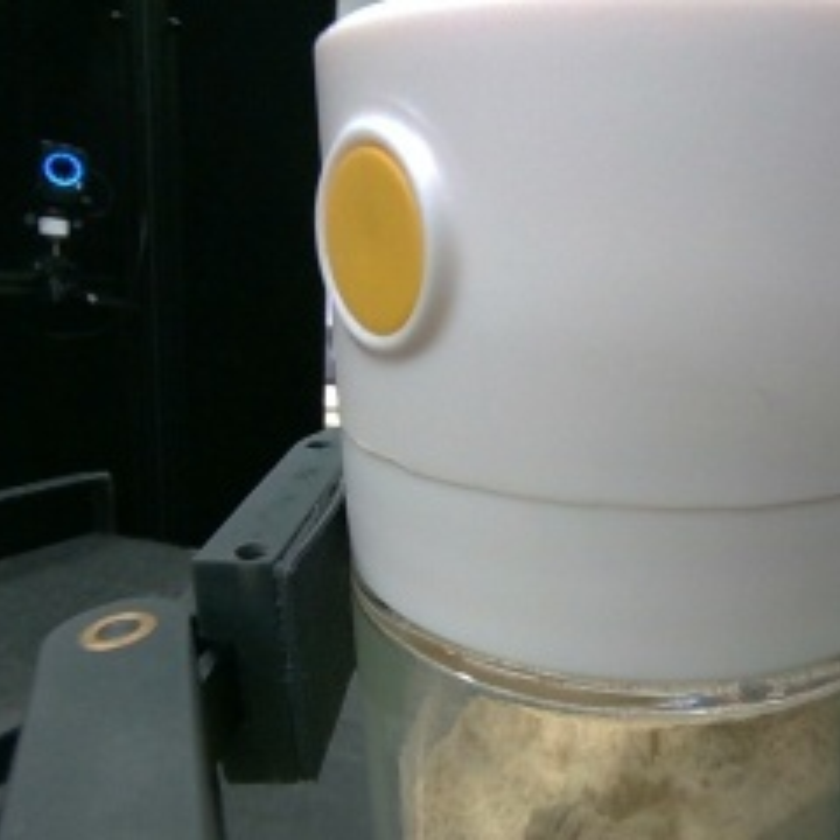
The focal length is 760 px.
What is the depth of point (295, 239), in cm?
126.7
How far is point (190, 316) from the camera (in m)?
1.359
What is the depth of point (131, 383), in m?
1.324
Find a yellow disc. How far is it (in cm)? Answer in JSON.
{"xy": [372, 208], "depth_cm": 5.8}
